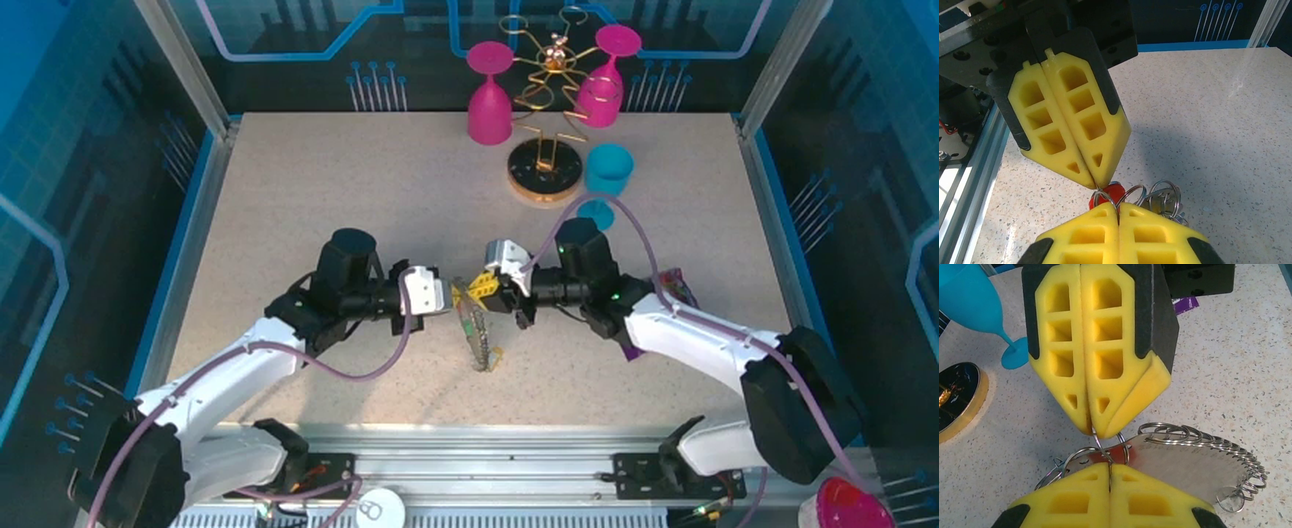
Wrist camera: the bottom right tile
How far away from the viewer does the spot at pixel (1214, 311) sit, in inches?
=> That's 13.7in.
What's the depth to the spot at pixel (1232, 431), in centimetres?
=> That's 25.7cm.
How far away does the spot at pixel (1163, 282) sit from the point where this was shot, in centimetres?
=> The depth is 8.8cm.
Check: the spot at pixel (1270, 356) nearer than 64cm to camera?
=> yes
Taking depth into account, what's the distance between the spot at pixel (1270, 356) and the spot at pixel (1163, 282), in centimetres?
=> roughly 24.9cm
